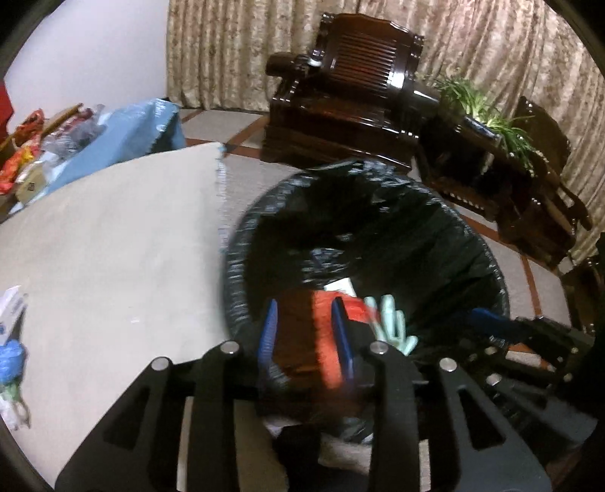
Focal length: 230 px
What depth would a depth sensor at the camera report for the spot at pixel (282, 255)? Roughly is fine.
296mm.

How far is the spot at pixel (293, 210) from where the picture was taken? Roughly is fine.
279mm.

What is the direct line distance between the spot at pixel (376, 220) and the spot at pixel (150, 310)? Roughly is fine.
319mm.

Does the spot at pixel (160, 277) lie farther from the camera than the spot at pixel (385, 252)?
No.

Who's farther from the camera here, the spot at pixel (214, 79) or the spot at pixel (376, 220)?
The spot at pixel (214, 79).

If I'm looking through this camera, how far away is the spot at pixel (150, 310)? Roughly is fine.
189mm.

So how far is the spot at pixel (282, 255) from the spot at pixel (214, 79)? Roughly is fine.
2180mm.

